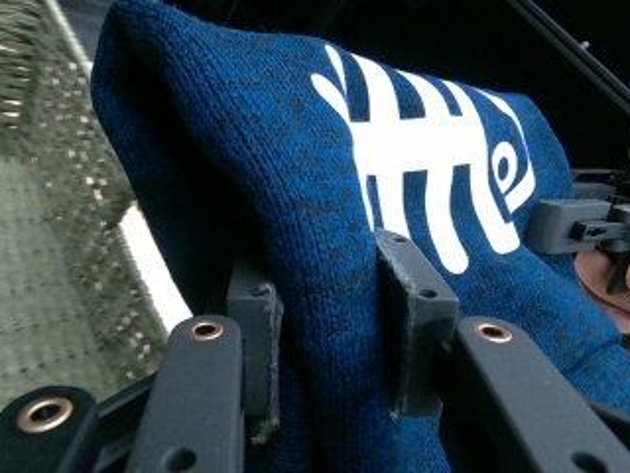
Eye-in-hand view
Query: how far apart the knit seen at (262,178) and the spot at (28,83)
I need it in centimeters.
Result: Best guess: 29.5 centimeters.
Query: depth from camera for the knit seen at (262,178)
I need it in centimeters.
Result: Close to 7.8 centimeters.
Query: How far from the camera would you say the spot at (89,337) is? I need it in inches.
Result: Depth: 10.0 inches.
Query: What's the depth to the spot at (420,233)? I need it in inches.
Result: Estimated at 5.5 inches.
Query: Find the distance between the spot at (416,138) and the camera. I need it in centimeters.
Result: That's 13.7 centimeters.
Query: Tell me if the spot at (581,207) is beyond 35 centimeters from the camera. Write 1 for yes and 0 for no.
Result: 0
